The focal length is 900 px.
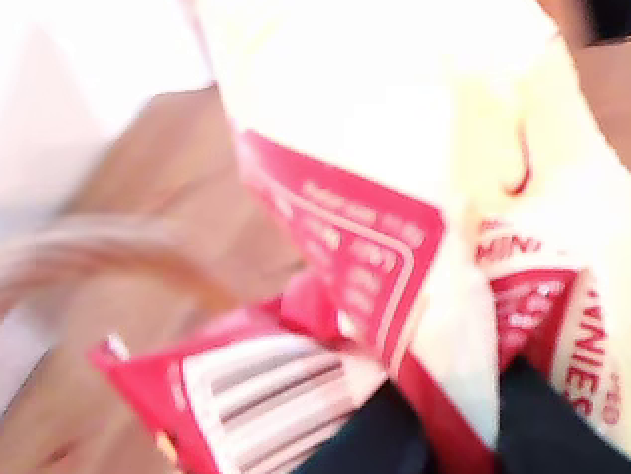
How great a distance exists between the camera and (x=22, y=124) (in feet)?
2.329

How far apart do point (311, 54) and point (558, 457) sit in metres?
0.054

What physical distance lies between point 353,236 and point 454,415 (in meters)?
0.023

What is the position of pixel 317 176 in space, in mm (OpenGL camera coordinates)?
(0, 7, -107)

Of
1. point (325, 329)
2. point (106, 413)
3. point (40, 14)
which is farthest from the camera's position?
point (40, 14)

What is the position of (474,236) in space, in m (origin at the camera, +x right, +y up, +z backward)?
(0.019, 0.000, -0.105)

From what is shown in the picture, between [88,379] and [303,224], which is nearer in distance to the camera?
[303,224]

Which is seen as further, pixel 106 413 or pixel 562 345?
pixel 106 413

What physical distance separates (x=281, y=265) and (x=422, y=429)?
477mm

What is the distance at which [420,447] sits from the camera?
98 mm

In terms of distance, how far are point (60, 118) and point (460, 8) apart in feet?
2.204

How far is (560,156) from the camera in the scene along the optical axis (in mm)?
111

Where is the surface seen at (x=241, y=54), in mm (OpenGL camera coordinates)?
(-9, 23, -114)

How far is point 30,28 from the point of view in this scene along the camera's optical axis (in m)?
0.713

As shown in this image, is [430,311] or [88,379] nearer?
[430,311]

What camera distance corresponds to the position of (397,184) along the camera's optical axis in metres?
0.101

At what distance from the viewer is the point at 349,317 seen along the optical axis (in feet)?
0.357

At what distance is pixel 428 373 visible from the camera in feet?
0.331

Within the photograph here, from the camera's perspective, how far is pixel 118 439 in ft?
1.748

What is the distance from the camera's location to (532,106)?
10.8 cm

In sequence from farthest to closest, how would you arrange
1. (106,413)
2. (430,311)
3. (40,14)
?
(40,14), (106,413), (430,311)

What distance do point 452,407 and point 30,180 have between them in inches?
25.97

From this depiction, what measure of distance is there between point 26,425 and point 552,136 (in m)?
0.519
